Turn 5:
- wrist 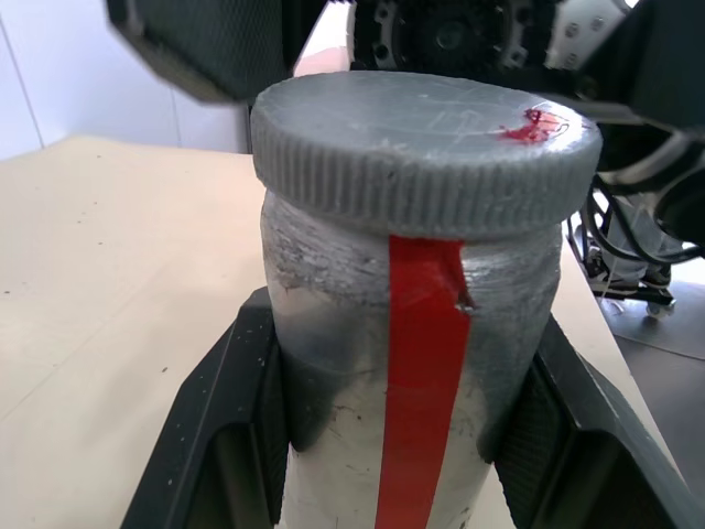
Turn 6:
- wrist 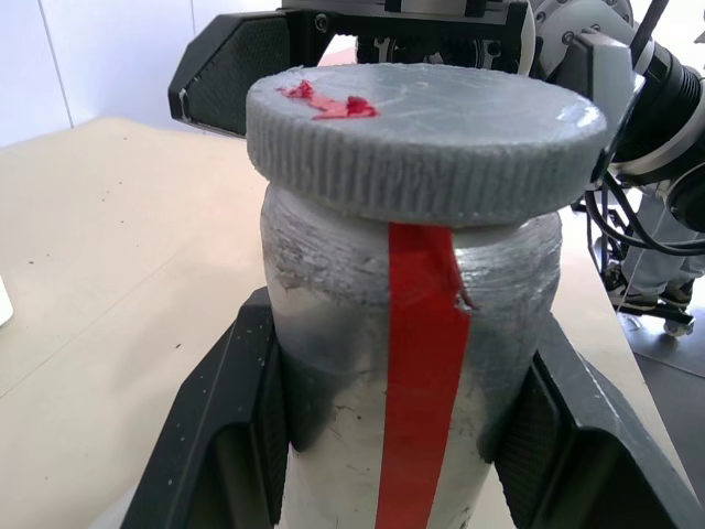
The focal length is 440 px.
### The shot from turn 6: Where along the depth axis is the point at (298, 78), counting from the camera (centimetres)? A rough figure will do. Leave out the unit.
7

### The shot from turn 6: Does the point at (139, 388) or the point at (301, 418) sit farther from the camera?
point at (139, 388)

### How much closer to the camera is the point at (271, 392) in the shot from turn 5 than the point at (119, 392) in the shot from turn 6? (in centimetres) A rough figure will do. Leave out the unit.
18

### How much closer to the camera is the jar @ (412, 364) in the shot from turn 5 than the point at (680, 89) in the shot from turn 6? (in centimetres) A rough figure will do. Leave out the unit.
16

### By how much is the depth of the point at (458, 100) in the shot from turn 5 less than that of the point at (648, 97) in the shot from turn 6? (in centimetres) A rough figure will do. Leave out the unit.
15

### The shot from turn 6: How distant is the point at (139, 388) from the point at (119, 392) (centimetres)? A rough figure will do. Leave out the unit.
1

